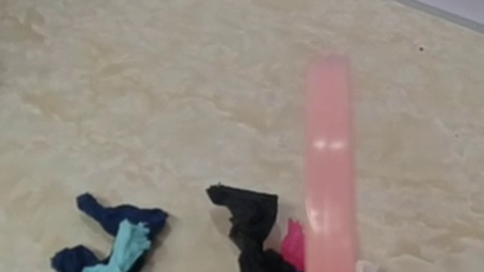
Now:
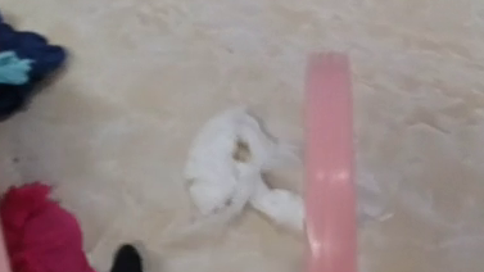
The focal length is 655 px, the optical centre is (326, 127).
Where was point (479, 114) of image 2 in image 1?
[465, 242]
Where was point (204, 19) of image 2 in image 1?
[187, 174]
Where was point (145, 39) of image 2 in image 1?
[131, 193]
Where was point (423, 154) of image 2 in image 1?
out of view
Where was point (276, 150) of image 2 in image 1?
out of view
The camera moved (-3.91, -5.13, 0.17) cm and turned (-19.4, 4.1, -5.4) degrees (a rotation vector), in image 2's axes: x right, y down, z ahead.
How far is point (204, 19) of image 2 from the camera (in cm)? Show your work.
Match in image 1: (187, 174)
Lens distortion: small
With the camera's turn undone = (187, 174) rotated by (19.4, -4.1, 5.4) degrees = (137, -70)
Parallax in y = -70 - 19 = -89 px
Pixels from centre = -70 - 127 = -197 px
Depth = (focal length * move down - pixels from centre * move ahead) / parallax = (655 * (-5.13) - (-197) * 0.17) / (-89) = (-3360.15 - (-33.49)) / (-89) = -3326.66 / (-89) = 37.4 cm
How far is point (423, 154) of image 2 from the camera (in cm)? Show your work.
Match in image 1: out of view, so can't triangulate
Depth by eye ≈ 38.0 cm
